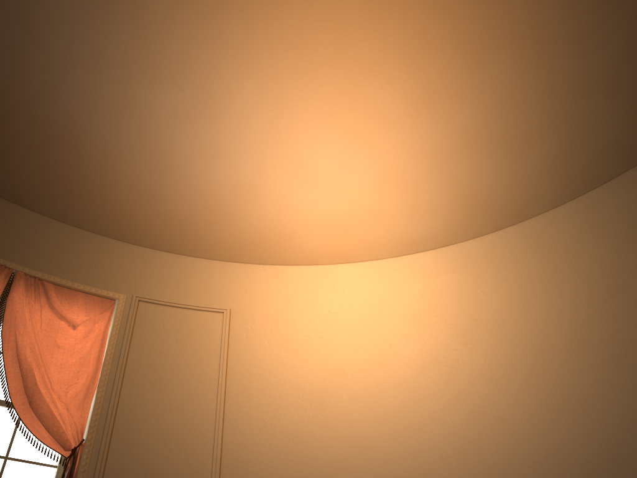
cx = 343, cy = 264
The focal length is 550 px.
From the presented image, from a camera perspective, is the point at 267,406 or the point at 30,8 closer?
the point at 30,8

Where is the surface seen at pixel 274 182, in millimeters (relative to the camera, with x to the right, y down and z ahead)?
(-494, -587, 3930)

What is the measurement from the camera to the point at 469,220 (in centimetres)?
438

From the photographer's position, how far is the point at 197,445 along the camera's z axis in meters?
3.45

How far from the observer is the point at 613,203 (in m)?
4.08

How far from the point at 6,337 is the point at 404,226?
283 cm

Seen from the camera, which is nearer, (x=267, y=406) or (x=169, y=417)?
(x=169, y=417)

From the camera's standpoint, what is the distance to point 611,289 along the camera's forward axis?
3.76 metres

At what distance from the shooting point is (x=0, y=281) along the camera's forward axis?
3486 millimetres

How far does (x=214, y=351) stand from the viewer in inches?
154

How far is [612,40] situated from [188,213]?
304 cm

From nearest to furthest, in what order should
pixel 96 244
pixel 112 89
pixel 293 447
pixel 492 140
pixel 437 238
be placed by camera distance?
1. pixel 112 89
2. pixel 293 447
3. pixel 492 140
4. pixel 96 244
5. pixel 437 238

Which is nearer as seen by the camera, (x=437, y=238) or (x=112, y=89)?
(x=112, y=89)

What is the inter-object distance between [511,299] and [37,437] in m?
3.20

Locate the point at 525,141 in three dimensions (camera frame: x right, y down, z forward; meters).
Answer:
(1.27, -0.86, 3.85)

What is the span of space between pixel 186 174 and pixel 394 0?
178 centimetres

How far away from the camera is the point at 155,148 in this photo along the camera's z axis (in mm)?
3632

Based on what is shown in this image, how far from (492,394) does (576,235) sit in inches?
54.7

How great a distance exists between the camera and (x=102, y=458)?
10.4ft

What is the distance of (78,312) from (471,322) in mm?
2754

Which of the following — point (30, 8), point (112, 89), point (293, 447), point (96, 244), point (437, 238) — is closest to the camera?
point (30, 8)

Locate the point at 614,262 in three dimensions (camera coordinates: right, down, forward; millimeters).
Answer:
(1882, -11, 3841)

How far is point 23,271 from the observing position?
11.9ft
